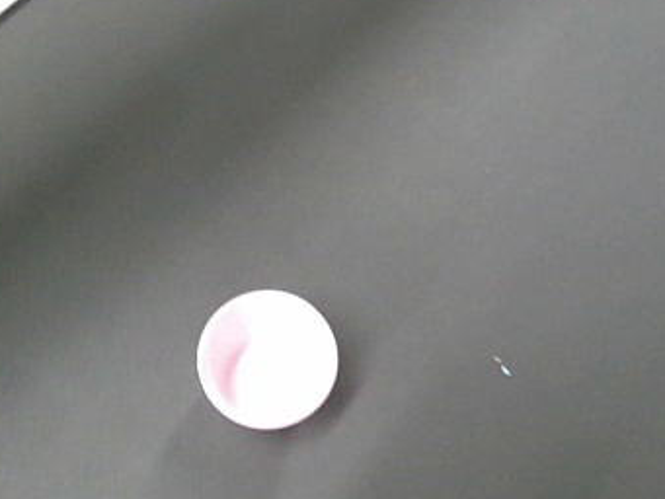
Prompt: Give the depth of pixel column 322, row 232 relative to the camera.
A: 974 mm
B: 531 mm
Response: B

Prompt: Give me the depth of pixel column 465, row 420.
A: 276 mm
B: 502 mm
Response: B

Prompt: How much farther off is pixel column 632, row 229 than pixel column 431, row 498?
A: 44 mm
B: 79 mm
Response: B

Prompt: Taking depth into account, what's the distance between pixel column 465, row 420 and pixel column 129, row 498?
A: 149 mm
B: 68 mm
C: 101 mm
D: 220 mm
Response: D

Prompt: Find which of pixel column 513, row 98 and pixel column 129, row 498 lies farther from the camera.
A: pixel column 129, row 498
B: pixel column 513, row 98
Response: B

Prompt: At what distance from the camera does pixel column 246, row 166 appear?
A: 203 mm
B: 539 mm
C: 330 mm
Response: B

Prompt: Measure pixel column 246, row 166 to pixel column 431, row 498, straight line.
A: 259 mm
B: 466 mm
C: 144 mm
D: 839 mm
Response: A

